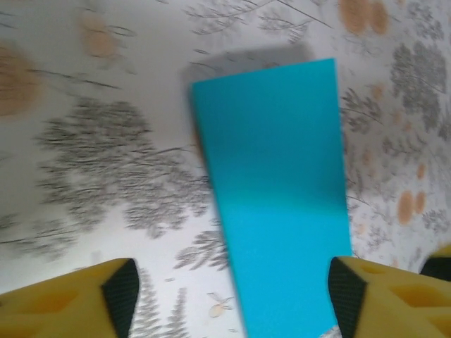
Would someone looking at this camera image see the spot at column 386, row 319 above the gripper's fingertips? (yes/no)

No

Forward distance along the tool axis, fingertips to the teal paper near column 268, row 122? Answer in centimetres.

9.3

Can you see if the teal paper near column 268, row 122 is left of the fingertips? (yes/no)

No

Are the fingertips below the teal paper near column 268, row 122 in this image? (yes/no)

Yes

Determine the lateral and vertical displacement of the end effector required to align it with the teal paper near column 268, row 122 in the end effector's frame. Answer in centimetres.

right 2.3 / up 2.5

